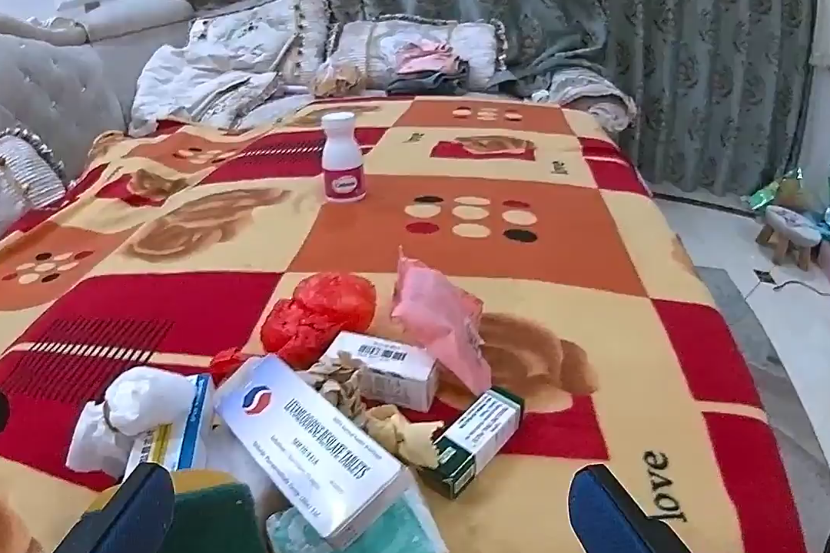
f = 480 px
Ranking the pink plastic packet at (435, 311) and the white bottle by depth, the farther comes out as the white bottle.
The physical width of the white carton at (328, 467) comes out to 44 millimetres.
